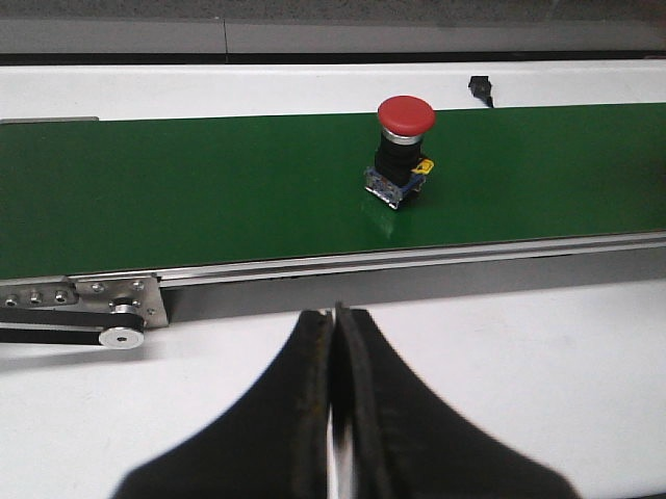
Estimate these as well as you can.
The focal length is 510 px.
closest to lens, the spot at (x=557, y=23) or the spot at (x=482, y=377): the spot at (x=482, y=377)
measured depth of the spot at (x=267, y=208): 369 millimeters
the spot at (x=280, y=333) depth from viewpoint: 385 millimeters
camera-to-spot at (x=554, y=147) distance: 436 millimeters
